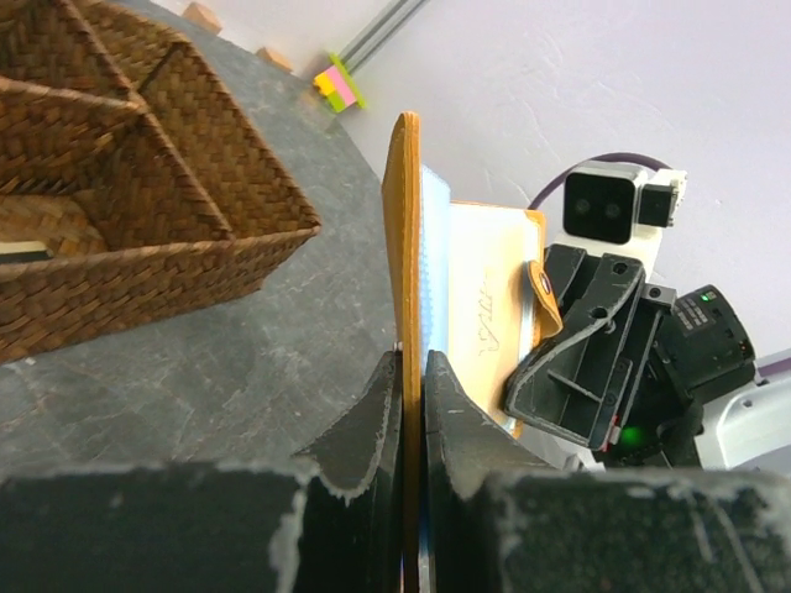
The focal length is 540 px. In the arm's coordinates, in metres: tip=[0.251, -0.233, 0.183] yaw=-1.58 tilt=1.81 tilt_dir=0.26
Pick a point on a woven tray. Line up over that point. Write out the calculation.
Woven tray: at (41, 157)
Spot straight below the gripper: below the image
Gap right in the image ≈ -0.146 m
Gap up in the image ≈ 0.159 m
Image right, in the arm's axes = (cos(yaw), sin(yaw)) = (cos(-1.58), sin(-1.58)) = (-0.009, -1.000)
Image up, in the arm's axes = (-sin(yaw), cos(yaw)) = (1.000, -0.009)
Move = gap right * image right + gap up * image up = -0.146 * (-0.009, -1.000) + 0.159 * (1.000, -0.009) = (0.160, 0.145) m
Goal = tip + move = (0.251, -0.233) + (0.160, 0.145) = (0.411, -0.088) m
Length of the move = sqrt(0.160^2 + 0.145^2) = 0.216 m
Lined up before the move (within 0.02 m)? 0.216 >= 0.02, so no
